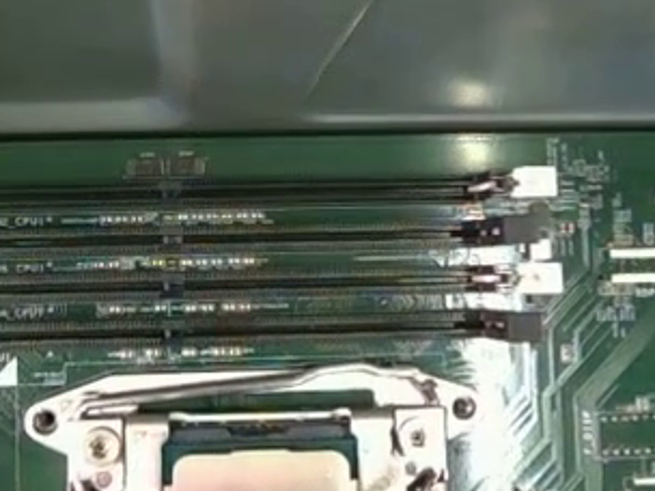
closer one? the spot at pixel (175, 44) / the spot at pixel (464, 315)
Answer: That's the spot at pixel (175, 44).
What distance separates the spot at pixel (597, 319) from the camera?
Answer: Roughly 20.7cm from the viewpoint.
the depth at the spot at pixel (591, 293)?
Answer: Somewhere near 20.7cm.
What's the z-distance of the spot at pixel (397, 50) from the camera?
Answer: About 13.7cm from the camera.
Give the 3D distance separating the spot at pixel (567, 162) and the spot at pixel (464, 315).
Answer: About 4.4cm apart.
Checking: how far is the spot at pixel (46, 268) from my camera right now?
Answer: That's 18.5cm.
is the spot at pixel (567, 162) further away than 10cm from cam
(yes/no)
Answer: yes
